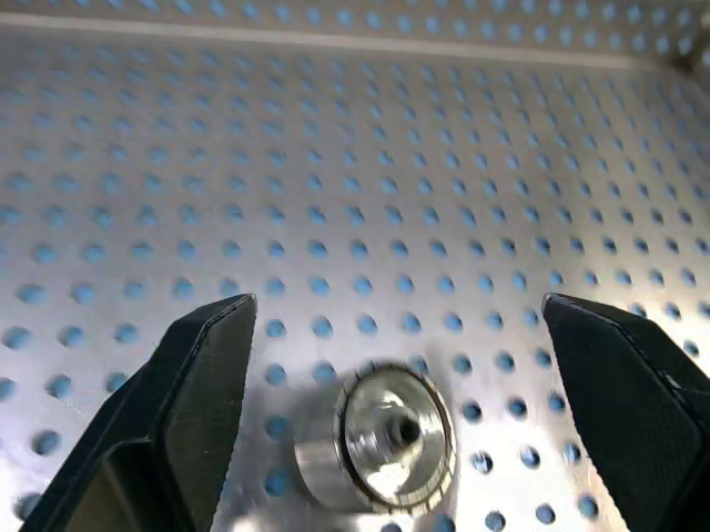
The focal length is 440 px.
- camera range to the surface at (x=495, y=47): 23.4 centimetres
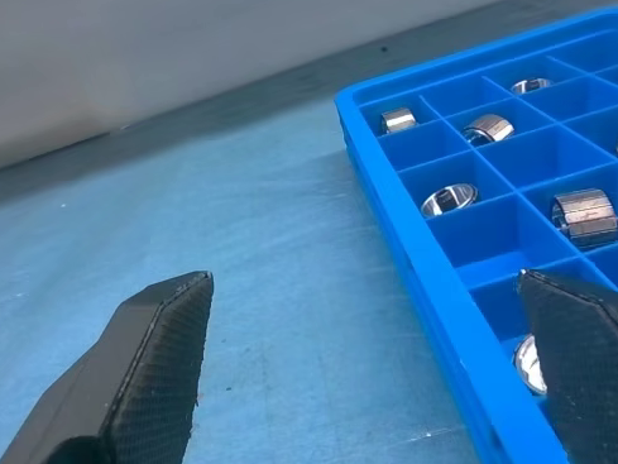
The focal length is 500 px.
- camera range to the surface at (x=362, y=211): 35.2 centimetres
